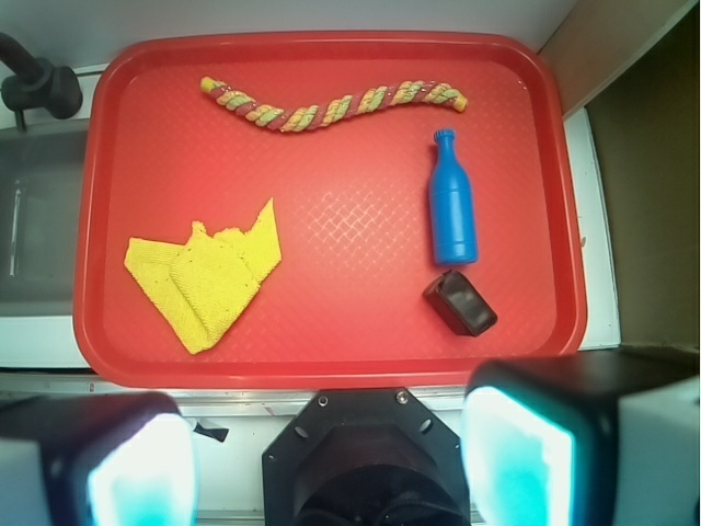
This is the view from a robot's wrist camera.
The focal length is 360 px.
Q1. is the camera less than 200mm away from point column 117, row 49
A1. no

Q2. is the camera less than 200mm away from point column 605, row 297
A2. no

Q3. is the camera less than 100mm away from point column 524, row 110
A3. no

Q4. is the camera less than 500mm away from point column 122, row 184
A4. yes

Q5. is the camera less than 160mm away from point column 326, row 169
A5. no

